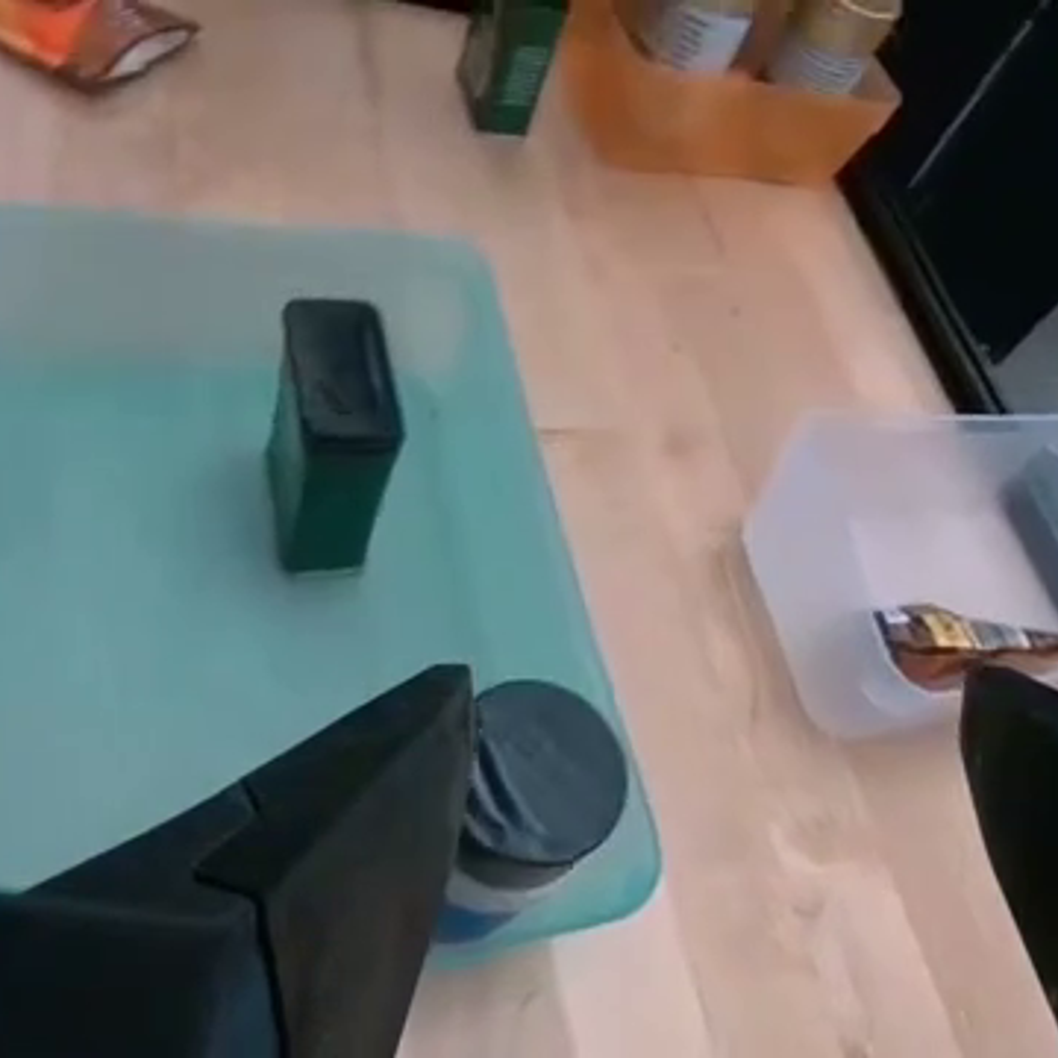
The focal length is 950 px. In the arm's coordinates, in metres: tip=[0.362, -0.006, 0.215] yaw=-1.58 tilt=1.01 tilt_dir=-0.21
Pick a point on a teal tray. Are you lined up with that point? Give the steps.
Teal tray: pixel (92, 633)
Spot straight below the gripper: (434, 1010)
Offset right in the picture ~ -0.124 m
Offset up in the picture ~ 0.103 m
Picture right, in the arm's axes = (cos(yaw), sin(yaw)) = (cos(-1.58), sin(-1.58)) = (-0.009, -1.000)
Picture up, in the arm's axes = (-sin(yaw), cos(yaw)) = (1.000, -0.009)
Move = offset right * picture right + offset up * picture up = -0.124 * (-0.009, -1.000) + 0.103 * (1.000, -0.009) = (0.104, 0.123) m
Goal = tip + move = (0.362, -0.006) + (0.104, 0.123) = (0.466, 0.117) m
Length of the move = sqrt(0.104**2 + 0.123**2) = 0.161 m
Lined up (within 0.02 m)? 0.161 >= 0.02, so no
